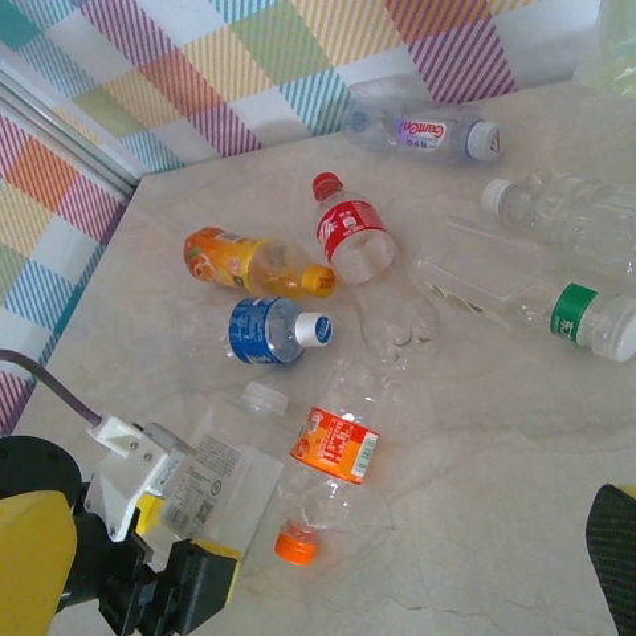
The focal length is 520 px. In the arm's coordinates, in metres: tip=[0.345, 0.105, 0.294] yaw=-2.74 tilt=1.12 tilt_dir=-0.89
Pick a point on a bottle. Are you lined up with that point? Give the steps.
Bottle: pixel (504, 278)
Spot straight below the gripper: (580, 617)
Offset right in the image ≈ 0.010 m, after correcting for the viewing angle (in raw pixels, the point is left of the landing spot)
Offset up in the image ≈ 0.204 m
Image right, in the arm's axes = (cos(yaw), sin(yaw)) = (cos(-2.74), sin(-2.74)) = (-0.920, -0.391)
Image up, in the arm's axes = (-sin(yaw), cos(yaw)) = (0.391, -0.920)
Move = offset right × image right + offset up × image up = 0.010 × (-0.920, -0.391) + 0.204 × (0.391, -0.920) = (0.071, -0.192) m
New position = tip + move = (0.345, 0.105) + (0.071, -0.192) = (0.416, -0.087) m
Length of the move = √(0.071² + (-0.192)²) = 0.205 m
Lined up (within 0.02 m)? 0.205 ≥ 0.02, so no
